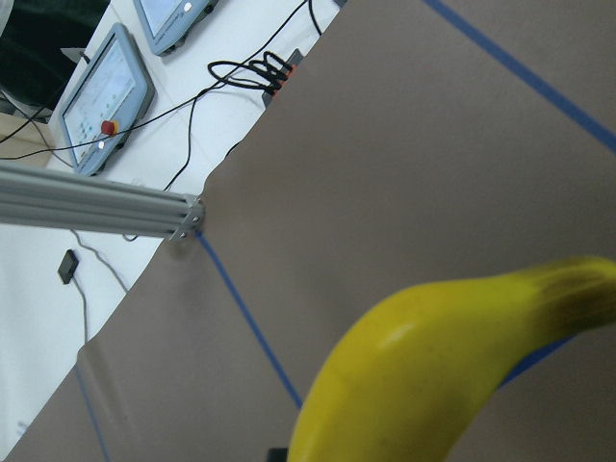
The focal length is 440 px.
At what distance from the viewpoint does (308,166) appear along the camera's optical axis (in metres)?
0.528

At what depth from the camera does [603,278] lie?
0.158m

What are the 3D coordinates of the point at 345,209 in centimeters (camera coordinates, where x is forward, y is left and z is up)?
(49.2, -4.1, 2.2)

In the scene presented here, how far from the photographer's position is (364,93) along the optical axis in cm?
48.7

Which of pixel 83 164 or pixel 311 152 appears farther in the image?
pixel 83 164

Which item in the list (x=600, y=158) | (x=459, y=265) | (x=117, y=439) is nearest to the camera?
(x=600, y=158)

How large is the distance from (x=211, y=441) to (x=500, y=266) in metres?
0.446

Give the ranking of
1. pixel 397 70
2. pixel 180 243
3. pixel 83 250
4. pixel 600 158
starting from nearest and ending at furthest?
pixel 600 158 → pixel 397 70 → pixel 180 243 → pixel 83 250

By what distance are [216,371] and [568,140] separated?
0.493m

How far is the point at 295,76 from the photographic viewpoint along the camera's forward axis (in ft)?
1.808

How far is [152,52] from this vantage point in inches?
35.62

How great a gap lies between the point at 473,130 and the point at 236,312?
365mm

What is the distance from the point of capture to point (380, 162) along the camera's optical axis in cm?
46.9

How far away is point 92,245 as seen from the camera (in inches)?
41.72

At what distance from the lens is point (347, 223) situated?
489 millimetres

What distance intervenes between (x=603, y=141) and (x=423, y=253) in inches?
6.86

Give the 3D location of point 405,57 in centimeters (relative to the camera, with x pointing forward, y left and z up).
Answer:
(45.9, -10.1, 17.8)

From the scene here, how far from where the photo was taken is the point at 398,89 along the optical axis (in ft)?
1.512

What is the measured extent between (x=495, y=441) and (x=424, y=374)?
0.306 metres

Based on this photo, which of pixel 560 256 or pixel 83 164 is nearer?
pixel 560 256

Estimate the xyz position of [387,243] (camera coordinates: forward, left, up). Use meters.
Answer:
(0.457, -0.082, -0.014)

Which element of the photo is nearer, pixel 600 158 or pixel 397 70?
pixel 600 158

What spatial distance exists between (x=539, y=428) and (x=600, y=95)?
10.71 inches
